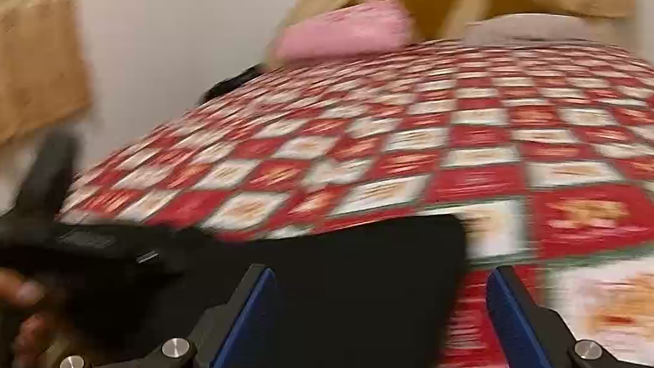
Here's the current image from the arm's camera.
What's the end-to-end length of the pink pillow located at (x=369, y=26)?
0.61 meters

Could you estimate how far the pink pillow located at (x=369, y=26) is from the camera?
1.57 meters

